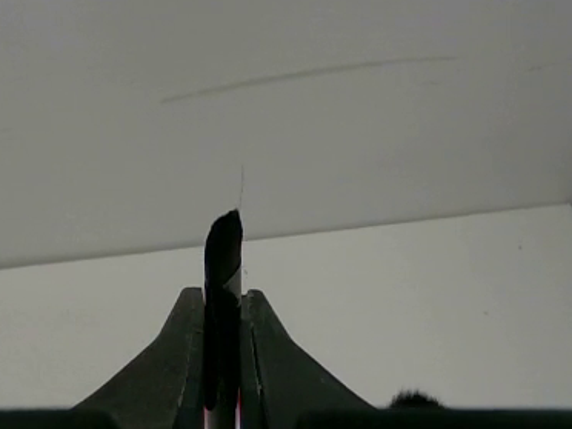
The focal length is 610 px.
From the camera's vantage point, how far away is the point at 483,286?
429 mm

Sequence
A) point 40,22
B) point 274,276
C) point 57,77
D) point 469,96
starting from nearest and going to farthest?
1. point 40,22
2. point 57,77
3. point 469,96
4. point 274,276

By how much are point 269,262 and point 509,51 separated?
0.689 feet

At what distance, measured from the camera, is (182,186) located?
41.5cm

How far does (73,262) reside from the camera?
0.451 meters

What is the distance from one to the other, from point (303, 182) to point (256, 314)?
30.6 cm

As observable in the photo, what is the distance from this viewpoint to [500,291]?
0.427m

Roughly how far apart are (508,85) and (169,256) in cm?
26.1

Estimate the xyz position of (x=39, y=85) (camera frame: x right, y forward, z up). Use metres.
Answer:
(-0.146, 0.346, 0.076)

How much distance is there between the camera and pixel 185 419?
0.085 meters

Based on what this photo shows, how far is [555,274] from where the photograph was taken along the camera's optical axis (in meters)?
0.435

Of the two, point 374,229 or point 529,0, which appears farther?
point 374,229

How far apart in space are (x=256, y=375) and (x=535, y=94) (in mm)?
359

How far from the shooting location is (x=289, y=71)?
0.363 m

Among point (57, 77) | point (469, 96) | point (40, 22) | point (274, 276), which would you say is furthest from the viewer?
point (274, 276)

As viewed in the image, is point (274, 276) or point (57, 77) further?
point (274, 276)

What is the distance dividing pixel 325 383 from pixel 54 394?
33.9 cm

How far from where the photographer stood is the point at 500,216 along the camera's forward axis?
47.3 centimetres

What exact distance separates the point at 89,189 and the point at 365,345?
21.2 cm

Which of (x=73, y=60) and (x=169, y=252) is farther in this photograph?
(x=169, y=252)

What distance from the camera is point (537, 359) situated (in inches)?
15.43

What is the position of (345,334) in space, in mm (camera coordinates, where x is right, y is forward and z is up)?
(38, 405, -79)

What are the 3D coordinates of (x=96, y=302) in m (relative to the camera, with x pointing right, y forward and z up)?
(-0.137, 0.425, -0.063)
